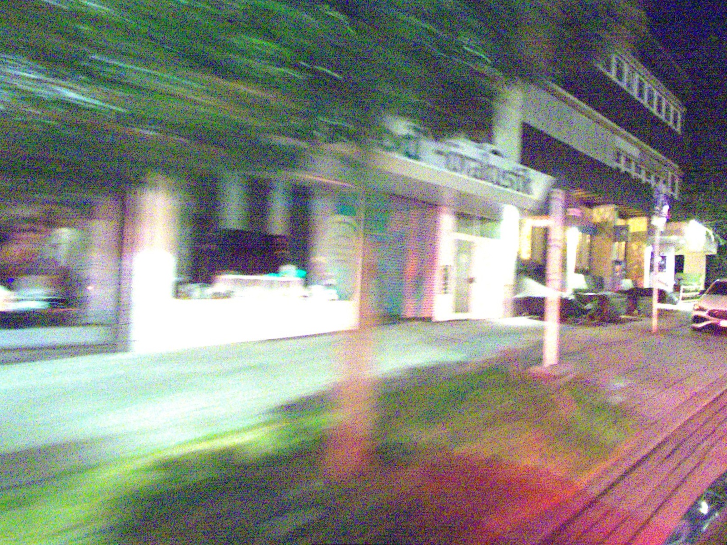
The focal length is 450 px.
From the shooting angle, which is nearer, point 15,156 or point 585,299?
point 15,156

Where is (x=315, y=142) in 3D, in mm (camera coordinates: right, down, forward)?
(-312, -804, 2886)

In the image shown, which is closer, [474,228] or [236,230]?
[236,230]

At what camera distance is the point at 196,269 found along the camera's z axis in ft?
25.9

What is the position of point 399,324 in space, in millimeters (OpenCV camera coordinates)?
(787, 1081, 9869)

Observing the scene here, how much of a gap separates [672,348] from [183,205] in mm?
9417

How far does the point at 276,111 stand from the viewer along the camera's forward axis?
1479mm

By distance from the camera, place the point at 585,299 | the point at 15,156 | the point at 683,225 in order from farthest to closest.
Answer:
the point at 683,225
the point at 585,299
the point at 15,156

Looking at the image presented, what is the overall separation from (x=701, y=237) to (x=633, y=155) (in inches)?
212

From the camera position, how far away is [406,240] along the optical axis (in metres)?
12.0

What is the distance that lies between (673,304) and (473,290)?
13286mm

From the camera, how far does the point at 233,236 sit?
26.2 ft

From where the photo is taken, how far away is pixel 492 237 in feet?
41.1

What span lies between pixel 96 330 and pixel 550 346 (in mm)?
7416

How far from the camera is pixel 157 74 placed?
144 centimetres

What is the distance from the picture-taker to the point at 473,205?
1120 cm

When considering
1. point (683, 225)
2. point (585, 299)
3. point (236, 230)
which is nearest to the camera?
point (236, 230)

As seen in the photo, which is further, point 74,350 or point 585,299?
point 585,299

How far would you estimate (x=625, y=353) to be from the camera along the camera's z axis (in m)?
8.01

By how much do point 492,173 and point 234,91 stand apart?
28.6ft

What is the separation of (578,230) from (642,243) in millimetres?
4490

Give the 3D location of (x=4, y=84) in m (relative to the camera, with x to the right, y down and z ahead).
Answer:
(-1.16, -0.58, 1.43)

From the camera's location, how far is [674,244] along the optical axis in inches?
905
